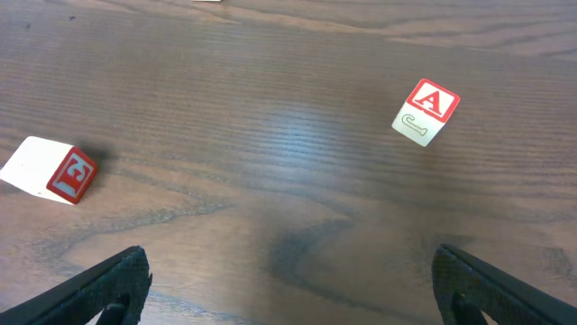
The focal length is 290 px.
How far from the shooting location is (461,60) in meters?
0.26

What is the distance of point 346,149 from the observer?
21.5 cm

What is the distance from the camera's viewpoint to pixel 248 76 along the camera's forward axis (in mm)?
246

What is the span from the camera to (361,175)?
0.674 ft

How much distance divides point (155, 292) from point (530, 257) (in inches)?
9.01

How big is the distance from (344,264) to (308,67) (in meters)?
0.16

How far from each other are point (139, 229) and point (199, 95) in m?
0.11

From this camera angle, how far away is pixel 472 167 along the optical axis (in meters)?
0.21

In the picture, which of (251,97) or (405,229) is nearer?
(405,229)

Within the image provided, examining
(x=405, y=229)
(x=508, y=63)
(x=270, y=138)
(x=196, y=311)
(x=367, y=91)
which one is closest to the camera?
(x=196, y=311)

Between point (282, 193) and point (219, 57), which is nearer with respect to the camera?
point (282, 193)

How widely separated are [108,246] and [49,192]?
47 millimetres

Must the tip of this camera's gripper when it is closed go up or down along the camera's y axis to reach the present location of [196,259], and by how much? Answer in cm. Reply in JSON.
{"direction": "down", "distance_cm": 2.4}

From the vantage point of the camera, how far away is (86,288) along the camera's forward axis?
2.75 inches

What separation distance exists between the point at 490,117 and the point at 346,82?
11.8 centimetres

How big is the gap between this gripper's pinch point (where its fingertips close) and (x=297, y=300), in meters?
0.09

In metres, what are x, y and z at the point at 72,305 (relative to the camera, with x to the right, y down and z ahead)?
(-0.049, 0.033, 0.066)

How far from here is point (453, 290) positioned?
0.269 feet

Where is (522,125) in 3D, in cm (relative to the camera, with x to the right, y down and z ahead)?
(18.8, -2.8, 23.0)

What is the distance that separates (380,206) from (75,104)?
0.24 meters

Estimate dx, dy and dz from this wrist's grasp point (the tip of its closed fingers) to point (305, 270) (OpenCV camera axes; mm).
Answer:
(12, 30, 80)

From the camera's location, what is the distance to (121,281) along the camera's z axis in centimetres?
8.3

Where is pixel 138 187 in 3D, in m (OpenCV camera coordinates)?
(-0.099, 0.018, 0.196)

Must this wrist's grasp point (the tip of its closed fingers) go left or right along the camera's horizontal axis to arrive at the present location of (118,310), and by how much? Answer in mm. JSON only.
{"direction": "left", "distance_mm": 49}

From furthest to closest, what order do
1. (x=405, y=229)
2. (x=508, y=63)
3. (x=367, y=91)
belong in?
1. (x=508, y=63)
2. (x=367, y=91)
3. (x=405, y=229)

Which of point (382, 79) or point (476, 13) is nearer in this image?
point (382, 79)

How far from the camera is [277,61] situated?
10.03 inches
